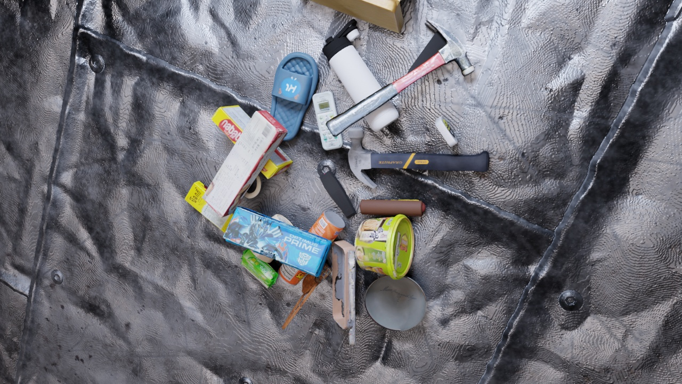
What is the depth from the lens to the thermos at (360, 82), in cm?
107.2
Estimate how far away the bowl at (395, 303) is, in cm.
117.6
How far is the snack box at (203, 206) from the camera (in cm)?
129.1
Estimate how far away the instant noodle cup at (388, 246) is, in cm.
111.4
